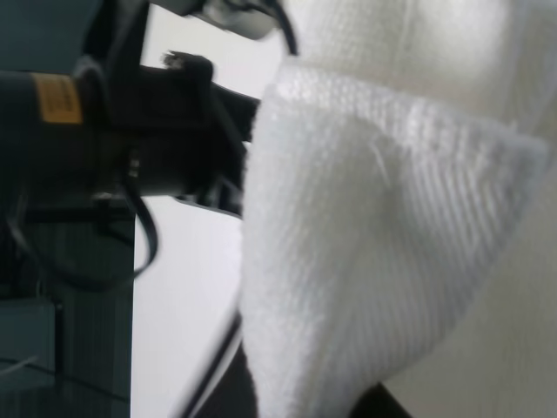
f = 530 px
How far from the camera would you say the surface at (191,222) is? 50.3 cm.
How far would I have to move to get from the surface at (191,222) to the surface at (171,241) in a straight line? 5.0 cm.
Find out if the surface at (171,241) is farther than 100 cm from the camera Nope.
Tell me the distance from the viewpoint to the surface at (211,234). 47.3 cm.
